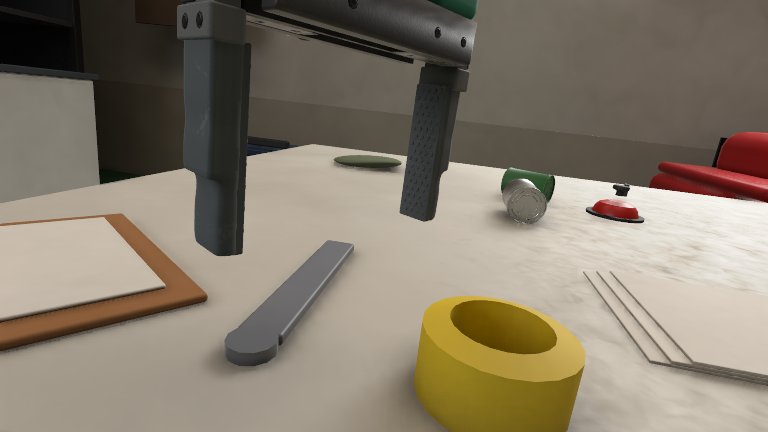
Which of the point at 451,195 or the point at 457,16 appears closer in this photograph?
the point at 457,16

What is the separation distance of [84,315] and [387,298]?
23.7 centimetres

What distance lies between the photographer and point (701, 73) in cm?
316.9

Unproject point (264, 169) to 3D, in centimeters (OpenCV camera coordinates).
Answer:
(-28.1, -10.9, 98.2)

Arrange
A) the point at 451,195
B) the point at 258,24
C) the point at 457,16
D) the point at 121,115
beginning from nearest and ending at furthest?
the point at 258,24 → the point at 457,16 → the point at 451,195 → the point at 121,115

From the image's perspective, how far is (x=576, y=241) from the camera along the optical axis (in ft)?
2.176

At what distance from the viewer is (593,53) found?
3274mm

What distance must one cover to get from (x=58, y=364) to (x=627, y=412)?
36.1 cm

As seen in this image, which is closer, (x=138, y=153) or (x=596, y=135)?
(x=596, y=135)

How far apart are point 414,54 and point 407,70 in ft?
11.736

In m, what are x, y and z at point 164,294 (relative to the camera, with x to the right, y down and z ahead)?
(-0.178, 0.064, 0.339)

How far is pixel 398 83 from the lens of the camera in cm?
360.6

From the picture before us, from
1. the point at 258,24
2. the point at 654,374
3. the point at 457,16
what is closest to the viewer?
the point at 258,24

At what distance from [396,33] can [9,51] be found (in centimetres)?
426.3

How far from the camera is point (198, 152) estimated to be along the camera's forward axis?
142mm

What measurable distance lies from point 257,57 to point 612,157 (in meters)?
3.189

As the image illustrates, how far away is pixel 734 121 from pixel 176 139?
15.845 ft

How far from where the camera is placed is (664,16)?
3.129 m

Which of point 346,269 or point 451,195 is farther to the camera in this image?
point 451,195

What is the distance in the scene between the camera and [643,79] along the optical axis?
3.250 metres

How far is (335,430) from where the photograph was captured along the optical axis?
0.230 metres

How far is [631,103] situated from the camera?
3.304 meters

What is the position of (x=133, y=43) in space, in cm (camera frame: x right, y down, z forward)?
(-239.1, -164.7, 398.4)
